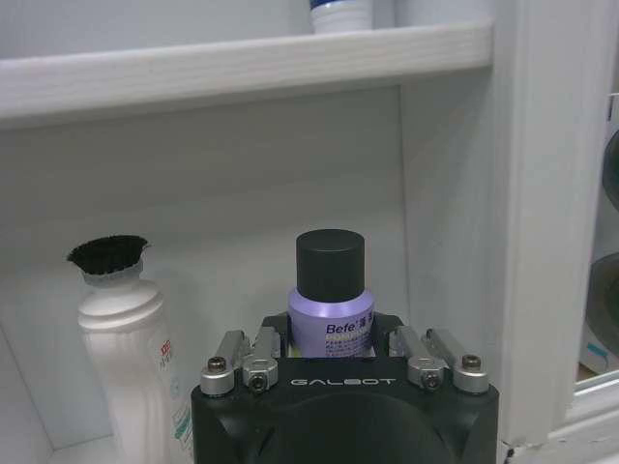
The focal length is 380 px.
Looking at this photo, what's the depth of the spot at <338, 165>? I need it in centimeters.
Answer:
The spot at <338, 165> sits about 24.7 centimetres away.
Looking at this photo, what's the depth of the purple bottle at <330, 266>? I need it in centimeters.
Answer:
The purple bottle at <330, 266> sits about 20.1 centimetres away.
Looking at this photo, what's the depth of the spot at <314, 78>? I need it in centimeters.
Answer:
The spot at <314, 78> sits about 14.4 centimetres away.
